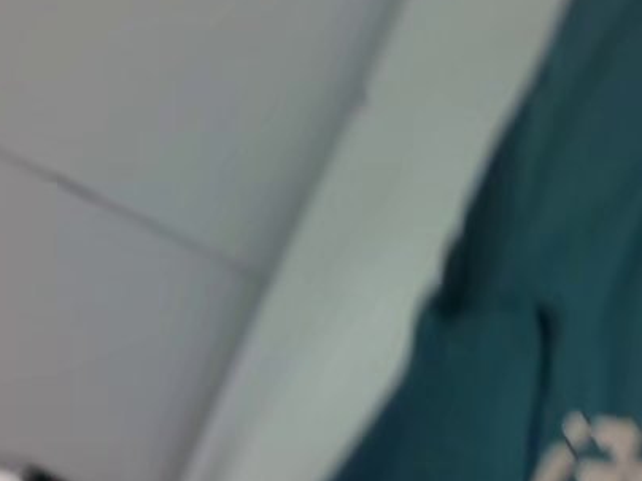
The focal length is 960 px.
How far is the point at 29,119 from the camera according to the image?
3.024ft

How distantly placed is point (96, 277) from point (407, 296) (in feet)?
1.249

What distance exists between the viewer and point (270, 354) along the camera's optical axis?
864mm

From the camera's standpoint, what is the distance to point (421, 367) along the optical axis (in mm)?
587

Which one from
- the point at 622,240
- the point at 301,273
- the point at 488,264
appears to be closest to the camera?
the point at 622,240

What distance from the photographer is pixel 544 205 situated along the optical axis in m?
0.560

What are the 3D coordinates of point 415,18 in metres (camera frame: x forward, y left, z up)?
(0.972, -0.095, 0.224)

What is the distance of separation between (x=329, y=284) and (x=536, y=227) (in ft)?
0.958

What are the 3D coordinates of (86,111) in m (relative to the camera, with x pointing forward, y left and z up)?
(0.941, 0.223, 0.123)

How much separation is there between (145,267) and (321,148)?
0.736ft

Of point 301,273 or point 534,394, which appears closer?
point 534,394

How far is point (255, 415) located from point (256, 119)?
12.80 inches

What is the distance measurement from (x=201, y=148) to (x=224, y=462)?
322 mm

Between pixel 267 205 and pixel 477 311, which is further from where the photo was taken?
pixel 267 205

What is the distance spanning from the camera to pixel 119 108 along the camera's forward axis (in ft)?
3.124

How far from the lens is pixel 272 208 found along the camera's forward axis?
100.7 cm

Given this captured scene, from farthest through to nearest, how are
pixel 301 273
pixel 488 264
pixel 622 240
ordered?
pixel 301 273 → pixel 488 264 → pixel 622 240

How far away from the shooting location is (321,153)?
102.6cm

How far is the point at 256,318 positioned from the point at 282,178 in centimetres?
14.9

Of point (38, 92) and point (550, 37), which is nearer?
point (550, 37)

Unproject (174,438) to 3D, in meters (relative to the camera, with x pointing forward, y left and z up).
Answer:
(0.950, 0.144, -0.195)

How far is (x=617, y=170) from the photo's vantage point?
0.512 meters

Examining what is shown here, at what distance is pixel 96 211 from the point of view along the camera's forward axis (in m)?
0.942
